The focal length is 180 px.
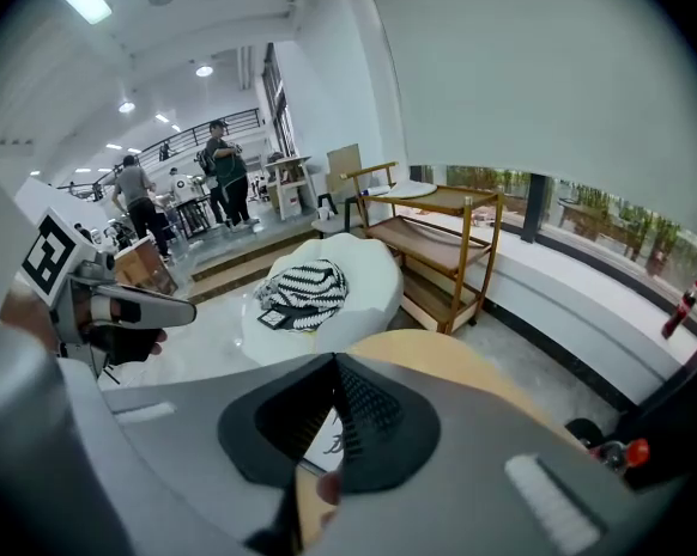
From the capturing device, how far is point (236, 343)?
1.012 m

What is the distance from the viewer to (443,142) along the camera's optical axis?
0.854 meters

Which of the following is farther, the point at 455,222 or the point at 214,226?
the point at 214,226

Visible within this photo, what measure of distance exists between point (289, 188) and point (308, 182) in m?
0.298

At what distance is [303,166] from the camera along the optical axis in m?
1.903

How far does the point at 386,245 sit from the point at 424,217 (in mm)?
558

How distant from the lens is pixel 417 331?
1.368 feet

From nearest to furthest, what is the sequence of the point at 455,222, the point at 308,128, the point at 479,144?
the point at 479,144 → the point at 455,222 → the point at 308,128

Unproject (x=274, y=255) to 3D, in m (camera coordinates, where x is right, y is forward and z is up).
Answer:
(-0.753, 1.752, 0.228)

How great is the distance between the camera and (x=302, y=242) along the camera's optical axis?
1.924 meters

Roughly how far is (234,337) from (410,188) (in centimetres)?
135.3

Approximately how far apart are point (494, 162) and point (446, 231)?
0.453 meters

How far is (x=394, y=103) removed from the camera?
0.913 meters

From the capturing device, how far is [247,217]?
239.4cm

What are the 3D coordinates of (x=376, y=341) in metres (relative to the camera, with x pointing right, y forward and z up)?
(0.067, 0.419, -0.150)

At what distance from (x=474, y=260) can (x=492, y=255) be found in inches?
4.84

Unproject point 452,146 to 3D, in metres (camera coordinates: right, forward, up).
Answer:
(0.615, 0.822, 0.748)

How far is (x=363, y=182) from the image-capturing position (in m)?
1.311

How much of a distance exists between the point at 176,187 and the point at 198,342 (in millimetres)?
3214

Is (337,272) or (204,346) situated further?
(204,346)

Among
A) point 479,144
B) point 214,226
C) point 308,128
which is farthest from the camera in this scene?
point 214,226

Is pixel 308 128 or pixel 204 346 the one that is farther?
pixel 308 128

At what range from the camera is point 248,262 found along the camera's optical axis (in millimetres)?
1729
